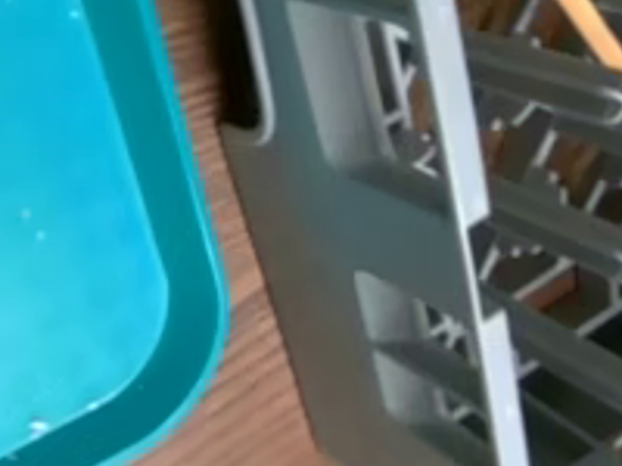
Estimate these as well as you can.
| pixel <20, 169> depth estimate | 28.1 cm. |
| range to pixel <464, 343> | 34.0 cm. |
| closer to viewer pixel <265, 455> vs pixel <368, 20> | Pixel <368, 20>. |
